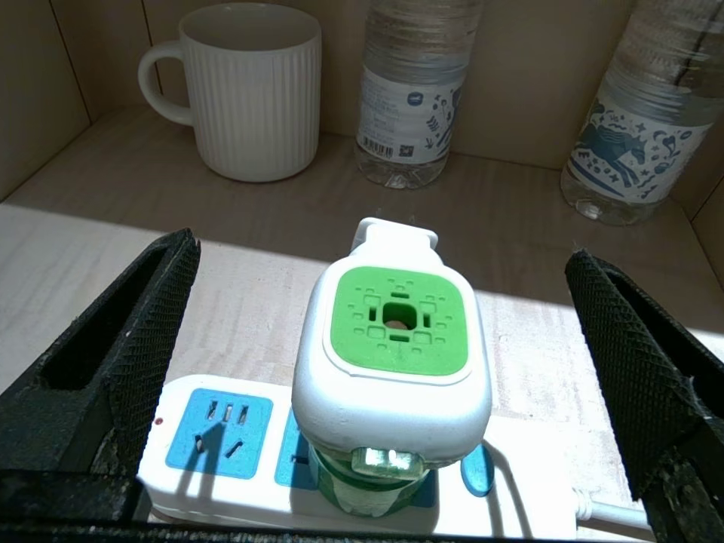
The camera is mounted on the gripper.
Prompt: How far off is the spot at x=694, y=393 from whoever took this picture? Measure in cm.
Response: 8

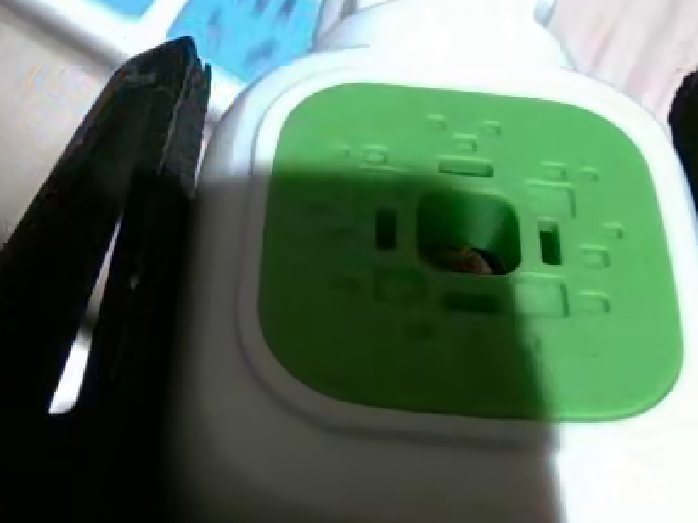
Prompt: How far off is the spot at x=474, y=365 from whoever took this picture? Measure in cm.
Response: 8

